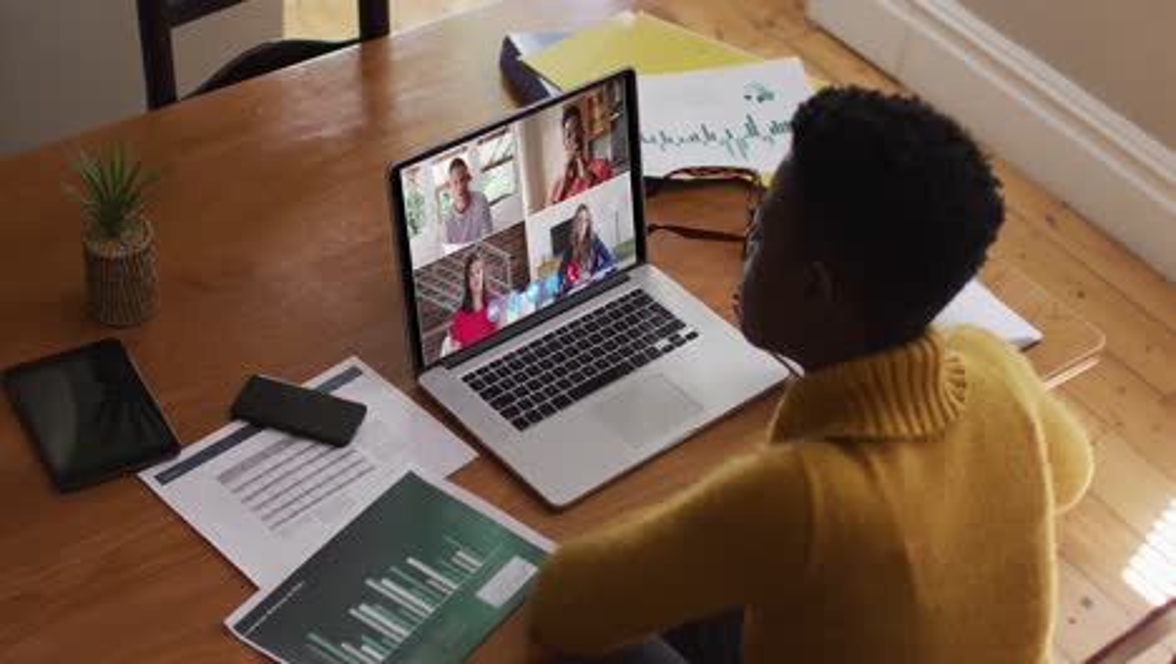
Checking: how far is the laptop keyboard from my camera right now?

2.40 m

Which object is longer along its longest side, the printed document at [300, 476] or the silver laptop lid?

the silver laptop lid

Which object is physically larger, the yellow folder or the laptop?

the laptop

